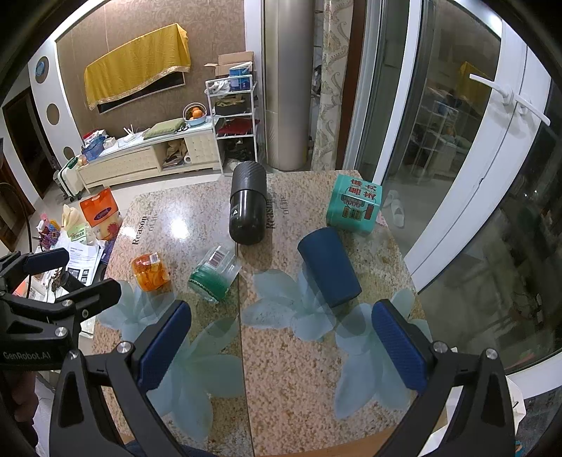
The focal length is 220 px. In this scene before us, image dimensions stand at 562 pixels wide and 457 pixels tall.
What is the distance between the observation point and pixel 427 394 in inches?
1.71

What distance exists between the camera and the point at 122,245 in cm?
41.7

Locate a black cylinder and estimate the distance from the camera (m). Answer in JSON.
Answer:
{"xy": [246, 207], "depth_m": 0.383}

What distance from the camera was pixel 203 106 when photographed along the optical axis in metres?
1.505

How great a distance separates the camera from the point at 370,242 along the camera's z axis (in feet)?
1.384

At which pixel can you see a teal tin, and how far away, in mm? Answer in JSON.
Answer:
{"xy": [354, 204], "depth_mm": 367}

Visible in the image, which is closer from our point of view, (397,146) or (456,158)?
(397,146)

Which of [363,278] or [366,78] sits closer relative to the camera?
[363,278]

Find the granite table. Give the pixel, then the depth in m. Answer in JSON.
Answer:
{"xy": [299, 368], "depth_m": 0.281}

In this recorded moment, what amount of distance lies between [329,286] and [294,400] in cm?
18.5

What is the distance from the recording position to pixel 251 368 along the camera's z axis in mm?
281

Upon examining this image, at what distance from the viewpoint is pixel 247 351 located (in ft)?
0.977

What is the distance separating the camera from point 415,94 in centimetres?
68.1

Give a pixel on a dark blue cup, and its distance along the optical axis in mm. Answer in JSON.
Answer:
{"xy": [328, 265], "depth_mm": 324}

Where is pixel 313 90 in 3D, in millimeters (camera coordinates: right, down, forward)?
(242, -1176, 1405)

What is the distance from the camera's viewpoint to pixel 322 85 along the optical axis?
45.15 inches

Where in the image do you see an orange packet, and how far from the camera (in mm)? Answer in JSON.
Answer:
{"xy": [150, 271], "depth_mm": 319}

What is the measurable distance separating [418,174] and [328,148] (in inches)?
40.82

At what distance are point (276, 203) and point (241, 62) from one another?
4.938 feet

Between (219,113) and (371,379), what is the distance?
5.528 feet

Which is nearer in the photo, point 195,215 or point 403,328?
point 403,328

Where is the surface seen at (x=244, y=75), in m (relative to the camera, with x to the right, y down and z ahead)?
(-0.261, -1.100, 1.132)
